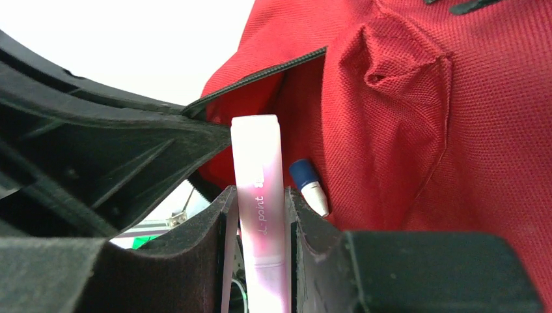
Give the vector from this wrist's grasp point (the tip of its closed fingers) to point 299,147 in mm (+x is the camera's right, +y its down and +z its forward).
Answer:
(29, -29, 111)

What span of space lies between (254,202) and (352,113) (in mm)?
62

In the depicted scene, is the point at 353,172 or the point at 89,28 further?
the point at 89,28

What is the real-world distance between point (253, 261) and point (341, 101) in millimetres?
91

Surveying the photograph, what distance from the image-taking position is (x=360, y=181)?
0.12 meters

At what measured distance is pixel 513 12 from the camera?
3.42 inches

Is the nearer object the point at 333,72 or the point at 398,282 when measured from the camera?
the point at 398,282

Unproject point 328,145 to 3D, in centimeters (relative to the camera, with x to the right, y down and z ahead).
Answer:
(2.3, -0.6, 12.5)

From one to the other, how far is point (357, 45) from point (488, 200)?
0.261 feet

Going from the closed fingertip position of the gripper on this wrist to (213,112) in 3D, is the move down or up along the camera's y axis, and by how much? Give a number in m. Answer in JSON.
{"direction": "up", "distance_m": 0.043}

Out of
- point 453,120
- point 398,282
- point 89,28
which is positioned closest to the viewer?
point 398,282

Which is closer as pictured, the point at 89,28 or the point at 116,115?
the point at 116,115

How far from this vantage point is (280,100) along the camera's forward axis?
27.7 centimetres

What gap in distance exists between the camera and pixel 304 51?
0.13 meters

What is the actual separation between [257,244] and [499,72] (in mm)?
120

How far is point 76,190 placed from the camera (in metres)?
0.12

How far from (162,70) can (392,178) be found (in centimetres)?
41.1

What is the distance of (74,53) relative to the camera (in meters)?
0.38

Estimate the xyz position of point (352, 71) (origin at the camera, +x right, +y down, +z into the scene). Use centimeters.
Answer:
(3.0, -3.4, 11.0)

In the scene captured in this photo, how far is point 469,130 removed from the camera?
10.5cm

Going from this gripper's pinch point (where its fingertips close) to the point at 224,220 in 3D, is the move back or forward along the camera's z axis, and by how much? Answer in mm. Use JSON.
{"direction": "back", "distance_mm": 48}

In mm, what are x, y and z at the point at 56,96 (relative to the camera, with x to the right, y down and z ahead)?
(-82, -23, 105)

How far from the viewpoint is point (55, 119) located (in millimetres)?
101

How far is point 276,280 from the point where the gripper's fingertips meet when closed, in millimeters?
48

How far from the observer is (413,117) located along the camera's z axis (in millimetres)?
126

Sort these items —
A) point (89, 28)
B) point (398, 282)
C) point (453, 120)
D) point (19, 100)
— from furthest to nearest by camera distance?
point (89, 28) → point (453, 120) → point (19, 100) → point (398, 282)

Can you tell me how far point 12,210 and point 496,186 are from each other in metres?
0.18
